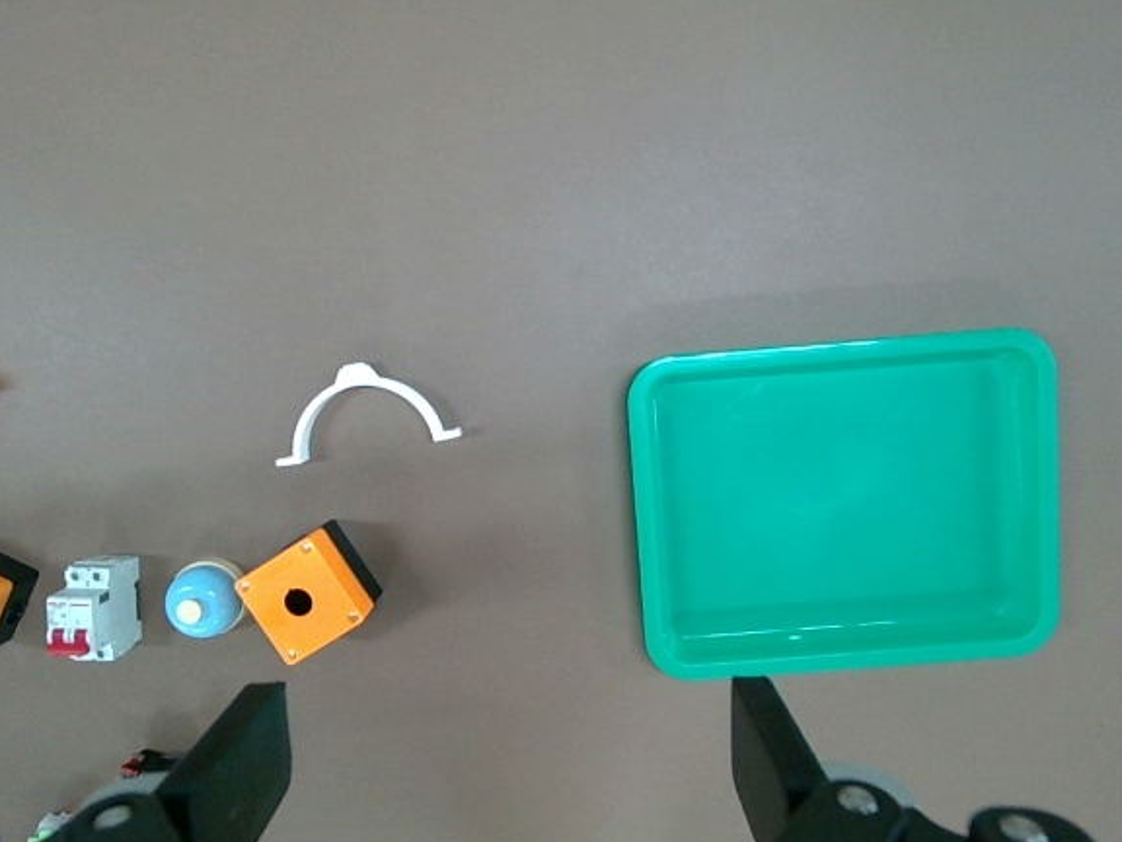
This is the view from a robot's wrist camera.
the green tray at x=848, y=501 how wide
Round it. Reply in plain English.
Measured across, the green tray at x=848, y=501 comes to 33 cm.
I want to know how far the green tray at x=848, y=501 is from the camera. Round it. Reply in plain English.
The camera sees the green tray at x=848, y=501 at a depth of 62 cm.
